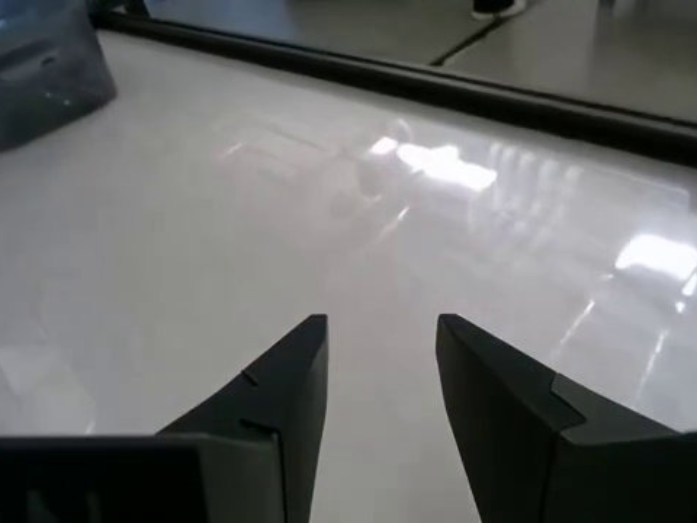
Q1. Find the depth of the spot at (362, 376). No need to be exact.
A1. 19 centimetres

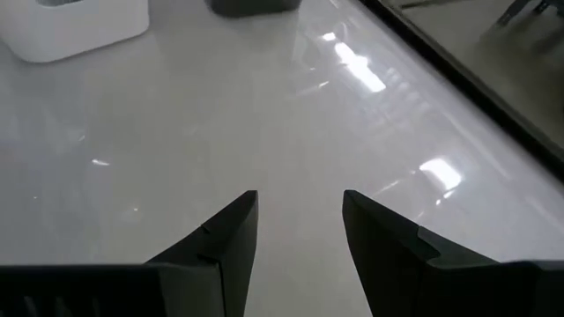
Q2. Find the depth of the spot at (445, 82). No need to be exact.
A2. 36 centimetres

